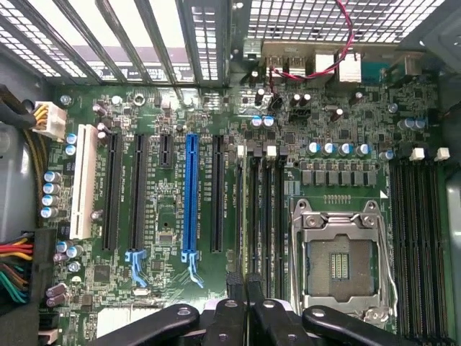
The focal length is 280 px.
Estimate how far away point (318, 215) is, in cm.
22.2
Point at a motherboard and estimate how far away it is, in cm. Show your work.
Pixel: (221, 203)
Edge pixels: (50, 216), (392, 206)
Size in the image = sqrt((392 - 50)**2 + (216 - 206)**2) = 342 px
Actual size ~ 27.3 cm
Distance from the camera = focal length * actual size / size in the image = 280 * 27.3 / 342 = 22.4 cm
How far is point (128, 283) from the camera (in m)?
0.218
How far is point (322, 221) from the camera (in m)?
0.225
